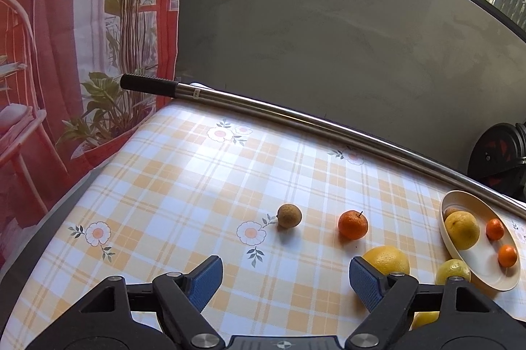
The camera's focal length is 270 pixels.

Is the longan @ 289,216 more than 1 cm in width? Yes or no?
yes
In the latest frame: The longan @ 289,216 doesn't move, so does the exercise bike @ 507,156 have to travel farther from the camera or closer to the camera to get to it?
closer
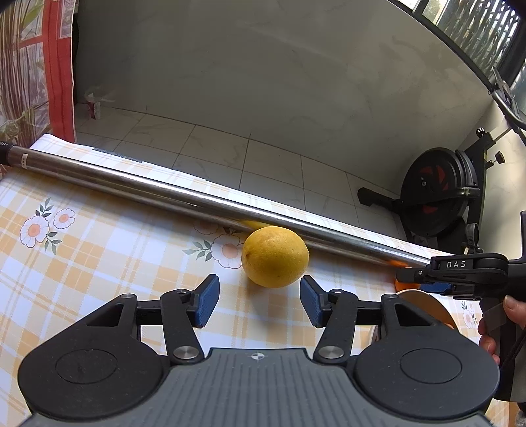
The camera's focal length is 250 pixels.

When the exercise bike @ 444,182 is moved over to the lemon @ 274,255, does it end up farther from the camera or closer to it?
closer
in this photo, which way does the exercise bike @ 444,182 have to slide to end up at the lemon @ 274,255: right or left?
left
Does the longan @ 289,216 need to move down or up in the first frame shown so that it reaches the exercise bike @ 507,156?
up
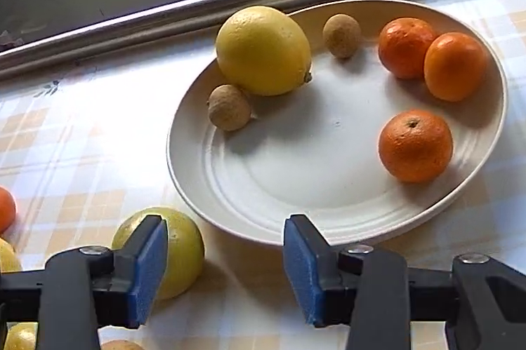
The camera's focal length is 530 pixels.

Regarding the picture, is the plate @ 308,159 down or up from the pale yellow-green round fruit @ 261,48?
down
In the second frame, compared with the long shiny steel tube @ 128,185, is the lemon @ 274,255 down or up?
down
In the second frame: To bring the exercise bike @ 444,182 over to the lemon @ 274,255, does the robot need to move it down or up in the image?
down
